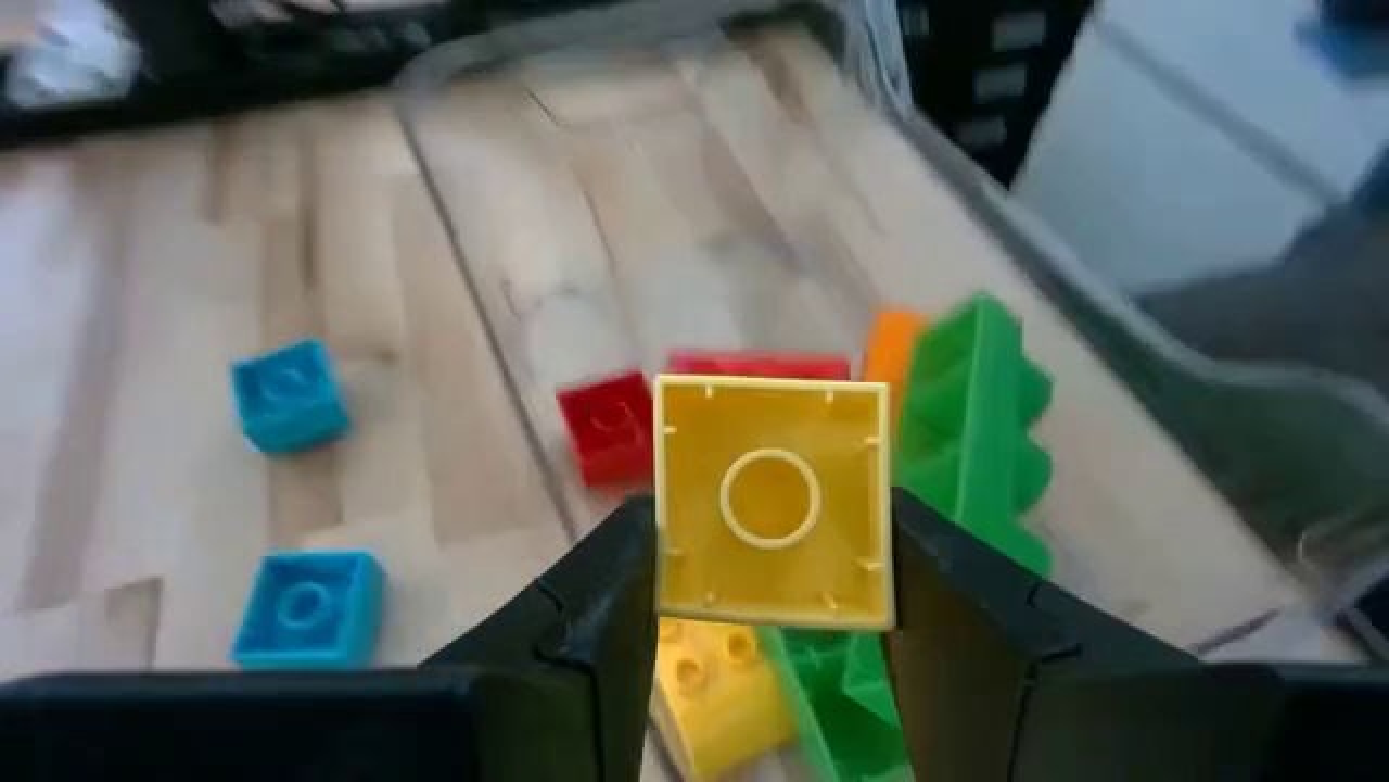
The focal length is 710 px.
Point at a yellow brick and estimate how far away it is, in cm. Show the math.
Pixel: (775, 505)
Edge pixels: (773, 379), (773, 622)
Apparent span = 622 - 379 = 243 px
Actual span ≈ 3.2 cm
Depth = focal length * actual span / apparent span = 710 * 3.2 / 243 = 9.3 cm
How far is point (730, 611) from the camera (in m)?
0.093
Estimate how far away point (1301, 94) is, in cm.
180.6
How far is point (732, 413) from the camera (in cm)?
9.6
